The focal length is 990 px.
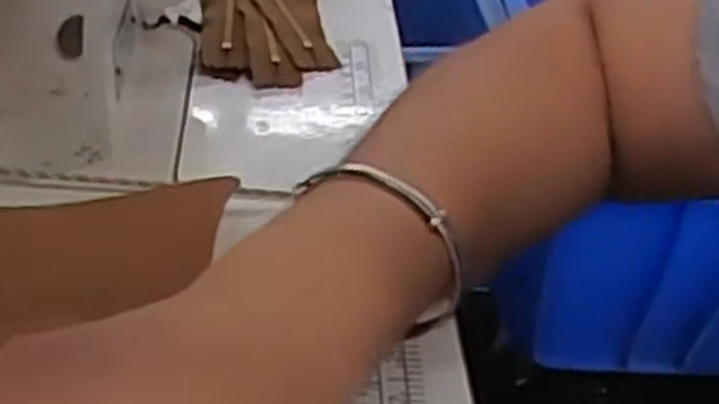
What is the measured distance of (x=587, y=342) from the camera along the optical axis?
70.4cm

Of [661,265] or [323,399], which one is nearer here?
[323,399]

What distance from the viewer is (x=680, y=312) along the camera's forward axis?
27.08 inches

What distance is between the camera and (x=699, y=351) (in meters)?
0.70

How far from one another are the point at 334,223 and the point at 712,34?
0.479 ft

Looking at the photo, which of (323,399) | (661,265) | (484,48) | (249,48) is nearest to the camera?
(323,399)

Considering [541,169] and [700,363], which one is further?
[700,363]

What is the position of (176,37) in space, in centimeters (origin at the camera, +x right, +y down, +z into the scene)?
(-9.7, -8.7, 51.6)

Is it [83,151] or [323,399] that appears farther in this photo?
[83,151]

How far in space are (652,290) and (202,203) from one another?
388 millimetres

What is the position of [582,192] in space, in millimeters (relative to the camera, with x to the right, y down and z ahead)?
(83, -4, 383)

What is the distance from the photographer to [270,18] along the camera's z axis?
536mm

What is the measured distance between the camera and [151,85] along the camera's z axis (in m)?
0.50

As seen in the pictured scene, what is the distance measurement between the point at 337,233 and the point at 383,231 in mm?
14

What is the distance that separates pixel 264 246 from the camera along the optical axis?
283 mm

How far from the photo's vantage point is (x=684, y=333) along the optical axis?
0.70 metres

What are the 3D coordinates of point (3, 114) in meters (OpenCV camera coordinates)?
(-0.146, -0.035, 0.395)

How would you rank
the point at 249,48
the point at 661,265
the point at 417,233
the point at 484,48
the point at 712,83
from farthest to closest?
the point at 661,265, the point at 249,48, the point at 484,48, the point at 712,83, the point at 417,233

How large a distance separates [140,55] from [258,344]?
28.7 cm

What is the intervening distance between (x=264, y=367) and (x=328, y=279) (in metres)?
0.04

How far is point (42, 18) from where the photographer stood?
0.38m

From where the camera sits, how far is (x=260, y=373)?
0.801 ft
